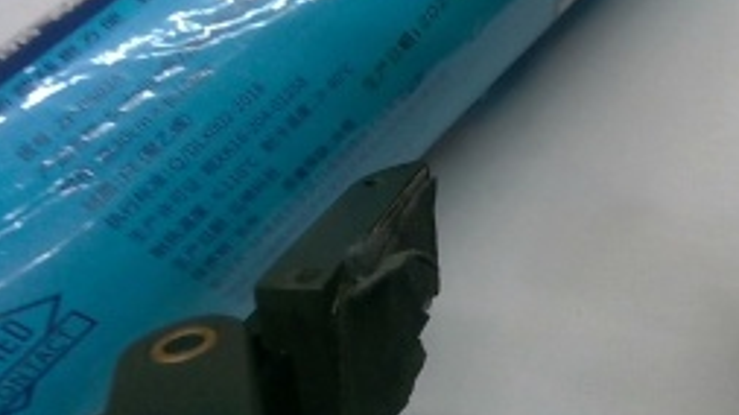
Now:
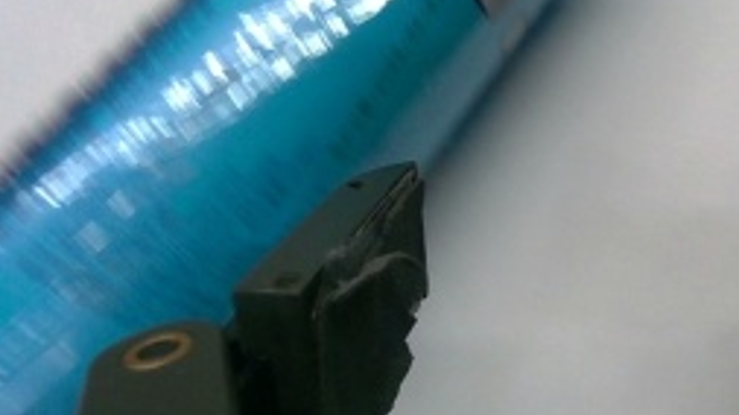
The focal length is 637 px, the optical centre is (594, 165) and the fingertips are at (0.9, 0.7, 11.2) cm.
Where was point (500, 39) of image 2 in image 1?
out of view
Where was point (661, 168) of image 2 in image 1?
[702, 160]
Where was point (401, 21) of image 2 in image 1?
out of view
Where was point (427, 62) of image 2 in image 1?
[478, 6]
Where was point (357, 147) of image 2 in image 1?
[393, 85]
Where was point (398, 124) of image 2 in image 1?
[439, 68]
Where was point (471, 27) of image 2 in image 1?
out of view
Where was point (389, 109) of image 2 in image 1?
[432, 50]
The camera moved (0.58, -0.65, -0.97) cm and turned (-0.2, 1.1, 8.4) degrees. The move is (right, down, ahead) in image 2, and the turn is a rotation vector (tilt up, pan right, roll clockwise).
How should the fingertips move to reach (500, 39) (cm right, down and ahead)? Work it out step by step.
In image 1: out of view, so can't triangulate
Estimated depth ≈ 14.7 cm
Right of the camera = (x - centre x) × depth / focal length = (500 - 594) × 14.7 / 637 = -2.2 cm
Down from the camera = (y - centre y) × depth / focal length = (39 - 165) × 14.7 / 637 = -2.9 cm
Offset = (right, down, depth) - fingertips = (-2.2, -2.9, 14.7) - (0.9, 0.7, 11.2) = (-3.1, -3.6, 3.5) cm
Is that point where the fingertips would close? no
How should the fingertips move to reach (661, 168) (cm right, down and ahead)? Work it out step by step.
In image 1: (702, 160)
Lens distortion: small
With the camera's turn undone = (702, 160) rotated by (0.2, -1.1, -8.4) degrees = (687, 143)
Shift in x = 687 - 661 = 26 px
Pixels from centre = 687 - 594 = 93 px
Depth = (focal length × move right - pixels from centre × move ahead) / shift = (637 × 0.58 - 93 × (-0.97)) / 26 = (369.46 - (-90.21)) / 26 = 459.67 / 26 = 17.7 cm
Right of the camera = (x - centre x) × depth / focal length = (661 - 594) × 17.7 / 637 = 1.9 cm
Down from the camera = (y - centre y) × depth / focal length = (168 - 165) × 17.7 / 637 = 0.1 cm
Offset = (right, down, depth) - fingertips = (1.9, 0.1, 17.7) - (0.9, 0.7, 11.2) = (1.0, -0.6, 6.5) cm
Is that point where the fingertips would close? no
